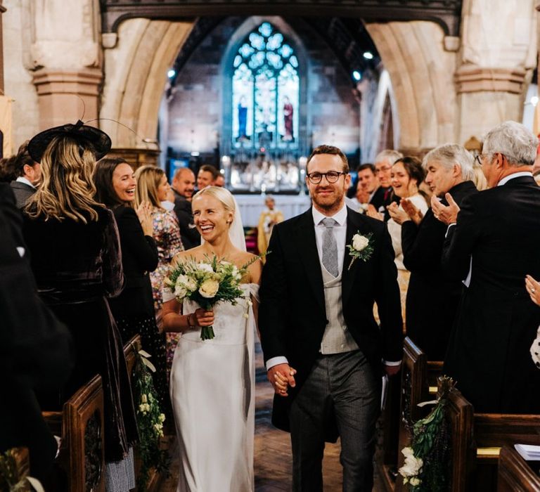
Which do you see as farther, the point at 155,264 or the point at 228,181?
the point at 228,181

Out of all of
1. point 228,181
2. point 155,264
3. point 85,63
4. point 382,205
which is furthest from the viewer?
point 228,181

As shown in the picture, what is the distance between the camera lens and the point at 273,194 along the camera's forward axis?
19.9 metres

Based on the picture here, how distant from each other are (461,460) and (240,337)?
1237mm

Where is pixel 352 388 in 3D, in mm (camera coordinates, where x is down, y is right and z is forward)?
(581, 337, 2928)

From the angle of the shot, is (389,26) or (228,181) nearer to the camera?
(389,26)

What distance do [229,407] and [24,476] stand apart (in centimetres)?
175

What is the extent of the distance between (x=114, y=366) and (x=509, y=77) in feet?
23.5

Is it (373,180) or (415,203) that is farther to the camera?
(373,180)

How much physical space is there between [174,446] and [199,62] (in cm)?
1739

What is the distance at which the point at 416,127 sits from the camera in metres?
9.55

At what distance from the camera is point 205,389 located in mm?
3342

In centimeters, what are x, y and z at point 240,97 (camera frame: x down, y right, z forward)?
(-439, -88, 2119)

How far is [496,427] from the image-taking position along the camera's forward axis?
8.47 feet

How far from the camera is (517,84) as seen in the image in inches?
348

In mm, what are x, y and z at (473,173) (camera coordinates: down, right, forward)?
(-364, 1029, 3629)

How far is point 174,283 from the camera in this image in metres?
3.18

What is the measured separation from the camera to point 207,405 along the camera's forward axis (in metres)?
3.34

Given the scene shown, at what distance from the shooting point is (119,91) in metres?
8.95

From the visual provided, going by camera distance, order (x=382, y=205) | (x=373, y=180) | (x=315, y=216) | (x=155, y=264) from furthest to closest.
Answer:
1. (x=373, y=180)
2. (x=382, y=205)
3. (x=155, y=264)
4. (x=315, y=216)

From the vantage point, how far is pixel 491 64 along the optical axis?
341 inches

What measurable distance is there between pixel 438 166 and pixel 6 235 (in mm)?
2463

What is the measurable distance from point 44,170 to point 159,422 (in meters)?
1.43
